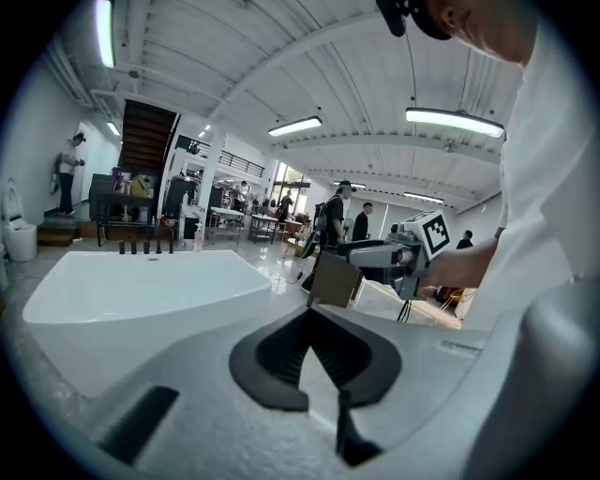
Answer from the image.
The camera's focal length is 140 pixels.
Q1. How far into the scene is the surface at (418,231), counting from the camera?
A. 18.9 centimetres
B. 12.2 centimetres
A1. A

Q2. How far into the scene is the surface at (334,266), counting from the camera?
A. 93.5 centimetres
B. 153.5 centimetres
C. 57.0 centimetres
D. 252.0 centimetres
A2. B

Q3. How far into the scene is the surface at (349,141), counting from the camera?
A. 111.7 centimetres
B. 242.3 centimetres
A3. B

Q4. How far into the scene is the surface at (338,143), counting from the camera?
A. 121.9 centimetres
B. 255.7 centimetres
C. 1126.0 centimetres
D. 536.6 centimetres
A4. B

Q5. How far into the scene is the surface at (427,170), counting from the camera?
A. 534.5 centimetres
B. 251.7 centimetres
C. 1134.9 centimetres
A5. B

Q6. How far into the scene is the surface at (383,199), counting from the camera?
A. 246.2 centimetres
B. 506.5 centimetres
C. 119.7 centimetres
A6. B

